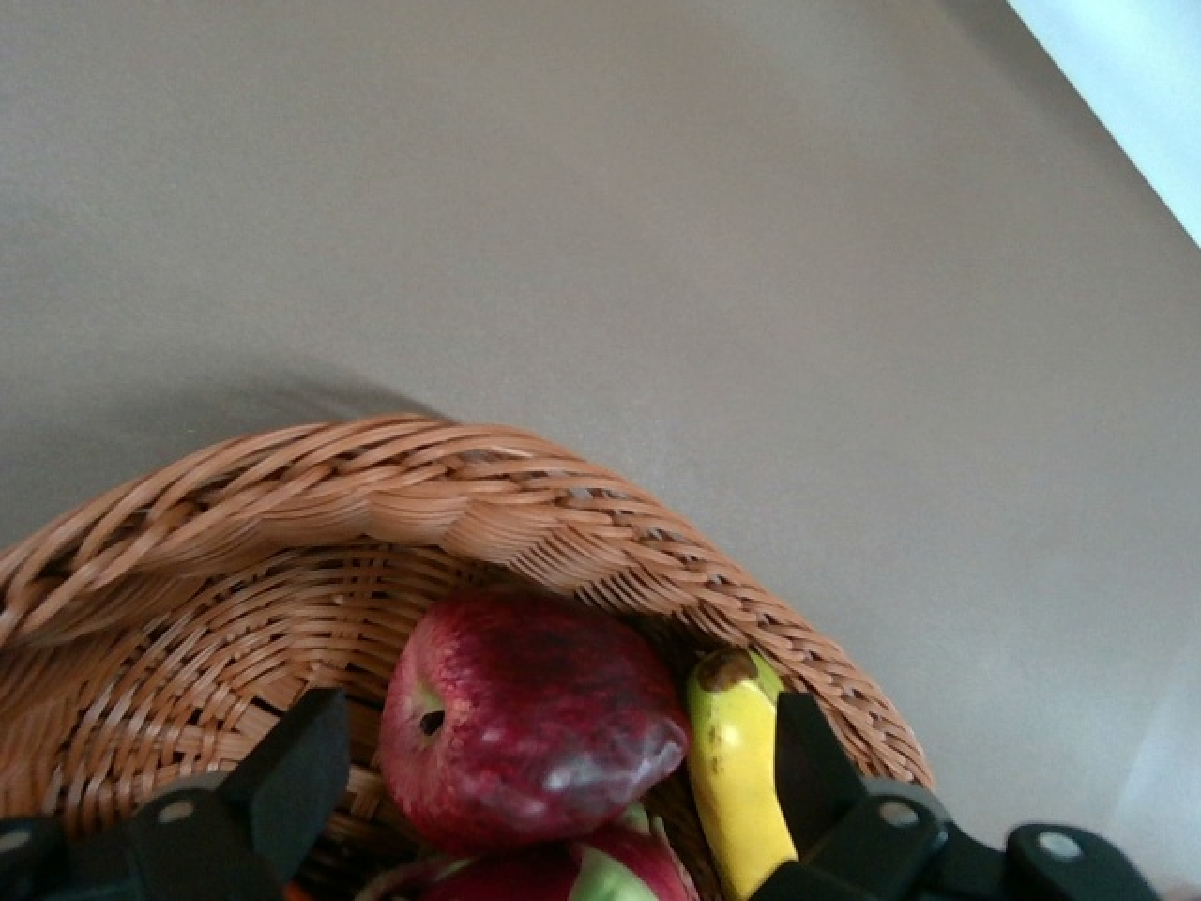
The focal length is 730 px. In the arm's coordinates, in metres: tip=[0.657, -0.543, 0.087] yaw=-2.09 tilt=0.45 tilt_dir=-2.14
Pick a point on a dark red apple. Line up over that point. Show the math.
Dark red apple: at (524, 723)
Where the gripper would land: (529, 698)
Error right in the image ≈ -0.001 m
Error up in the image ≈ -0.005 m
Image right, in the arm's axes = (cos(yaw), sin(yaw)) = (cos(-2.09), sin(-2.09)) = (-0.496, -0.868)
Image up, in the arm's axes = (-sin(yaw), cos(yaw)) = (0.868, -0.496)
Move = error right * image right + error up * image up = -0.001 * (-0.496, -0.868) + (-0.005) * (0.868, -0.496) = (-0.004, 0.003) m
New position = tip + move = (0.657, -0.543) + (-0.004, 0.003) = (0.653, -0.540) m
Length of the move = sqrt((-0.004)^2 + 0.003^2) = 0.005 m
Already lined up (within 0.02 m)? 0.005 < 0.02, so yes
